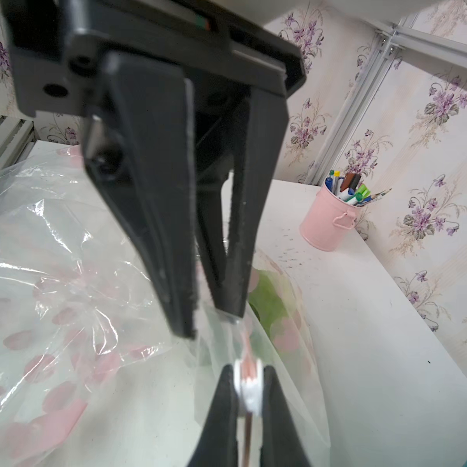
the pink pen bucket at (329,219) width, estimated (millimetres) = 88
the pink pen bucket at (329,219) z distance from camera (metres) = 0.524
